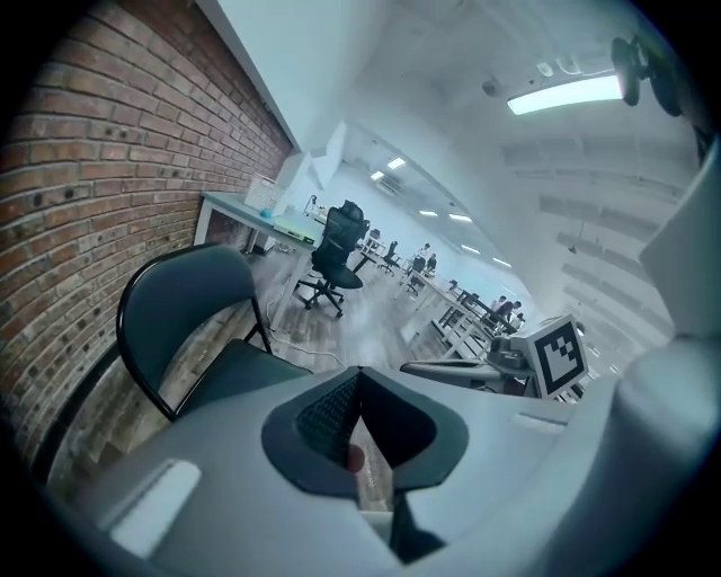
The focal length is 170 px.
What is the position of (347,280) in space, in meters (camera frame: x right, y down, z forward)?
(-0.125, -0.026, 1.762)

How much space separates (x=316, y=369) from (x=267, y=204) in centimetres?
117.0

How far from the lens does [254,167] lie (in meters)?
1.150

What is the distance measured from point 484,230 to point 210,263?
11.619 ft

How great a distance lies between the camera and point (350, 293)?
265.8cm

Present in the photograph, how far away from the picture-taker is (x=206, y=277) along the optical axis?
1.035ft

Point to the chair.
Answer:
[186, 311]

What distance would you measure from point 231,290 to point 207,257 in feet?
0.402

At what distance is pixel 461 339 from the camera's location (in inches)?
78.99

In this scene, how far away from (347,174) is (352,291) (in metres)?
4.413

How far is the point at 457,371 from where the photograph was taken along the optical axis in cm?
15.2

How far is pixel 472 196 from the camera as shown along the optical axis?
2.250 m

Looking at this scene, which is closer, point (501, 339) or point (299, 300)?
point (501, 339)

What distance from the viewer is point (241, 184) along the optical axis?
1120 mm

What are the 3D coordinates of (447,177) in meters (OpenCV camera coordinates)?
(1.300, -1.550, 2.104)

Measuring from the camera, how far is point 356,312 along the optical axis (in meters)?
2.205

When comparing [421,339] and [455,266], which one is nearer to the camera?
[421,339]

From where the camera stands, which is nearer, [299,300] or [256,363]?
[256,363]
